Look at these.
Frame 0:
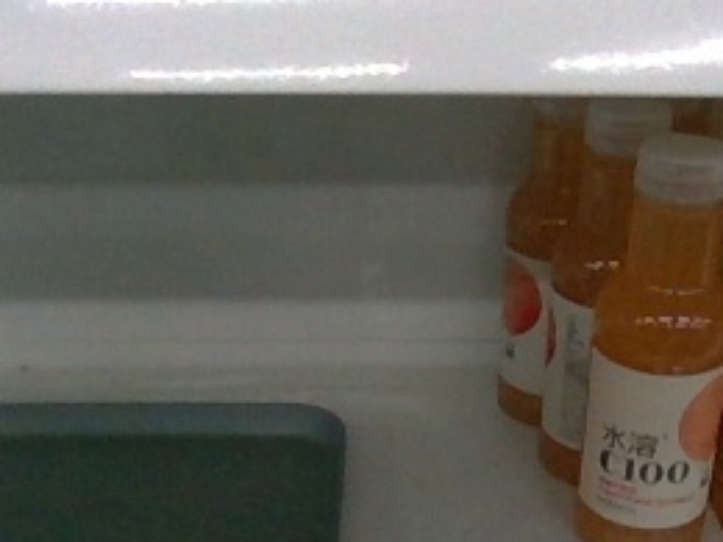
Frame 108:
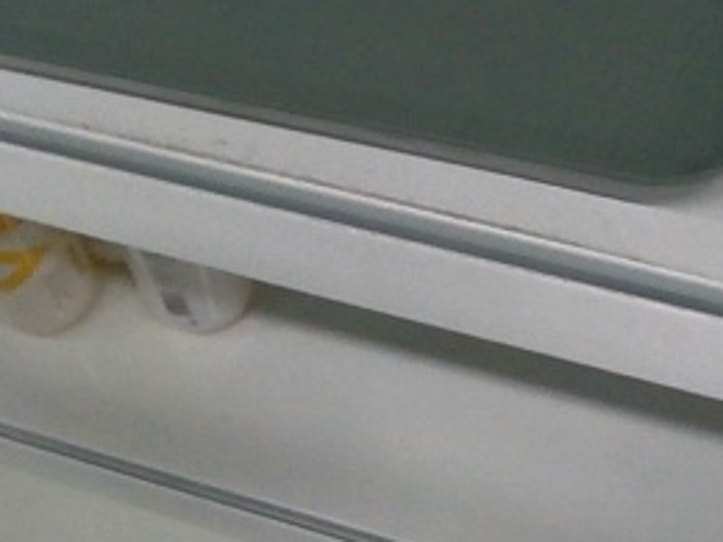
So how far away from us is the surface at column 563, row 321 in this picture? The depth is 32.5 centimetres.
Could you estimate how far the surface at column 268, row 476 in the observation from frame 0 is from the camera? Its depth is about 58.3 centimetres.
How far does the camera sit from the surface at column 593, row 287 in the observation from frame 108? Close to 31.4 centimetres.
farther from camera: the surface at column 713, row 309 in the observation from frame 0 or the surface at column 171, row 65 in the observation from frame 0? The surface at column 713, row 309 in the observation from frame 0 lies farther out.
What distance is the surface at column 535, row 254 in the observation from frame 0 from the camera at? 61.0 centimetres or so.
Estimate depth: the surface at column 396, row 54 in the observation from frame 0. Around 28.4 centimetres.
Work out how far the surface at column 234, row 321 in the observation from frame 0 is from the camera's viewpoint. It's 69.6 centimetres away.
